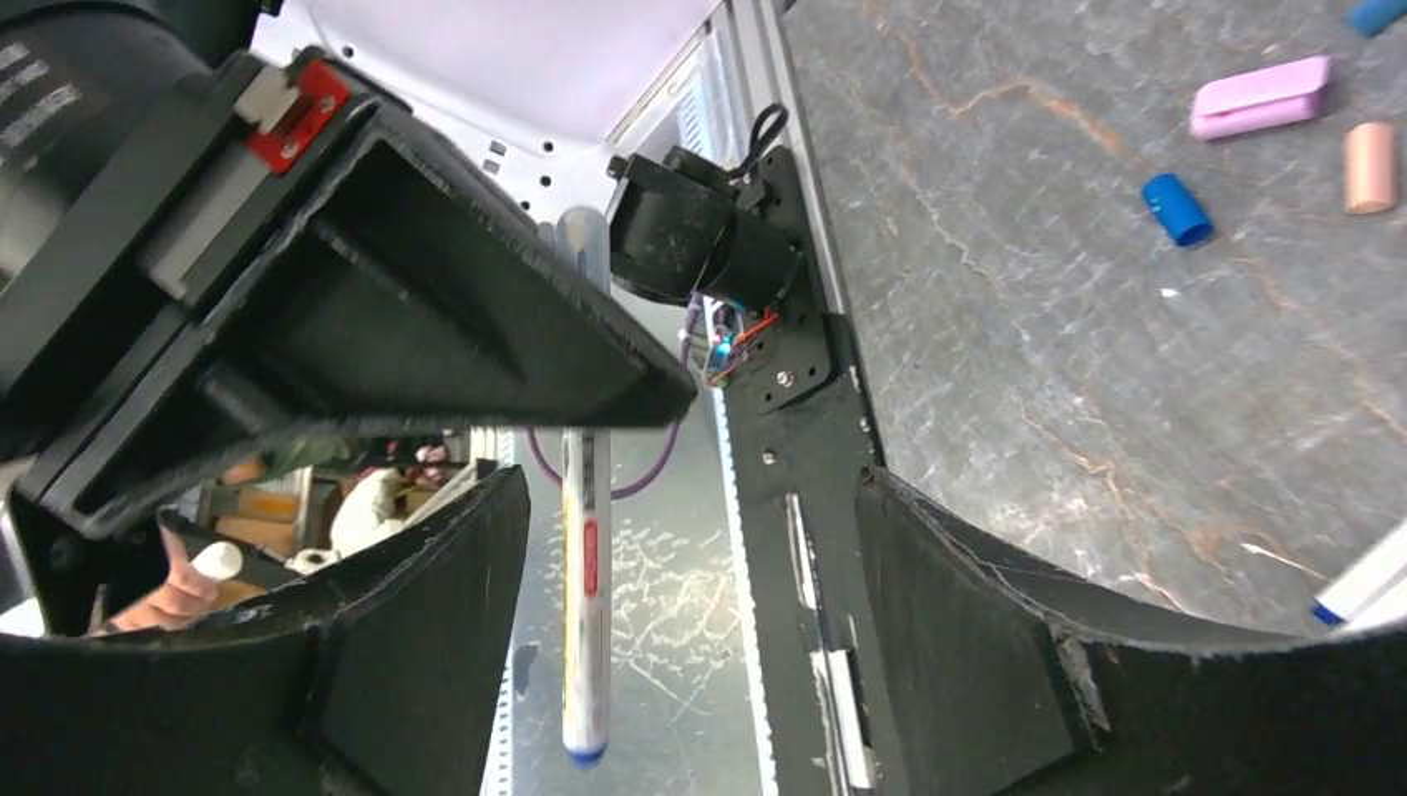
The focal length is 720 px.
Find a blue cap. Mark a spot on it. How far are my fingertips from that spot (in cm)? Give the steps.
Where the fingertips would meet: pixel (692, 481), depth ≈ 15.0 cm
Blue cap: pixel (1170, 199), depth ≈ 30.3 cm
Forward = object depth − fingertip depth = 30.3 − 15.0 = 15.3 cm
Right of the fingertips ≈ 20.2 cm
Down from the fingertips ≈ -10.2 cm
Distance = √(forward² + right² + down²) = √(15.3² + 20.2² + (-10.2)²) = 27.3 cm
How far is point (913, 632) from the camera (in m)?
0.10
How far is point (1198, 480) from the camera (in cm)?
28.5
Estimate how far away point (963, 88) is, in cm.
41.9
